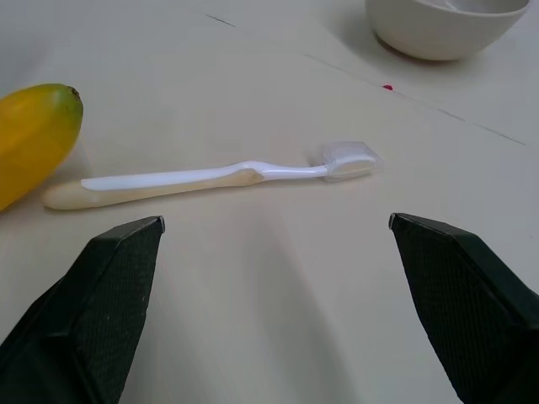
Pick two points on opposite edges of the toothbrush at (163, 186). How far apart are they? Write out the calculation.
Actual span ≈ 18.3 cm
Edges: (44, 203), (377, 156)
Apparent span = √((377 - 44)² + (203 - 156)²) = 336 px
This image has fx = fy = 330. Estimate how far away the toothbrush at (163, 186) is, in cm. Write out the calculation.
Depth = focal length · actual span / apparent span = 330 · 18.3 / 336 = 18.0 cm
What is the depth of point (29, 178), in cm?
14.6
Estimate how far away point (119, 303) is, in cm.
6.9
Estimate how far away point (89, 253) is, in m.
0.069
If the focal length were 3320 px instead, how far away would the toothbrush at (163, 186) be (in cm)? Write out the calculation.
Depth = focal length · actual span / apparent span = 3320 · 18.3 / 336 = 180.8 cm
